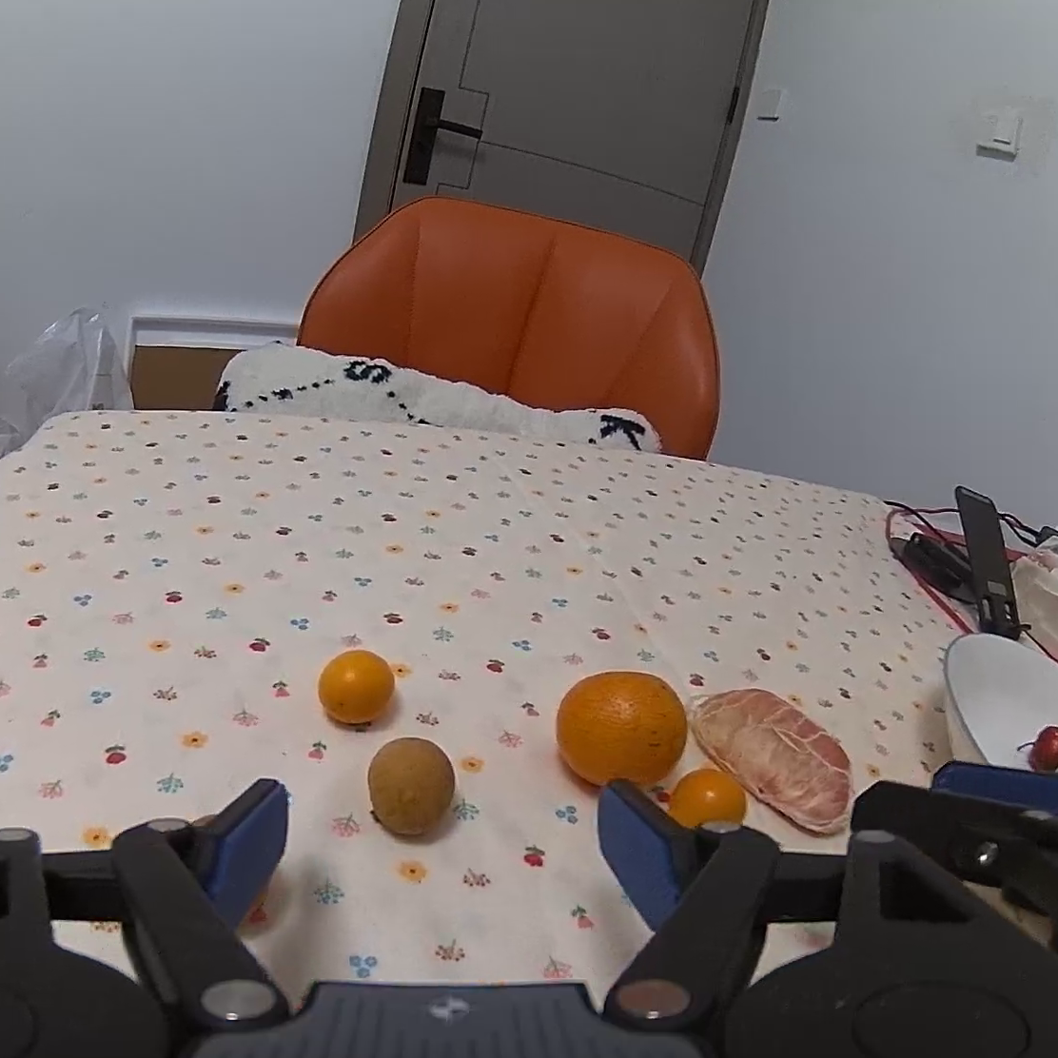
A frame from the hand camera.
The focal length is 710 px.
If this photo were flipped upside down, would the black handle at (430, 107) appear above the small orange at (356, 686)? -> No.
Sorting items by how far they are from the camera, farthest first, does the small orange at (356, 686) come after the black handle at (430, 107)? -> Yes.
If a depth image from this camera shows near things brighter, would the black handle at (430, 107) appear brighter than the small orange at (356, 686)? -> No.
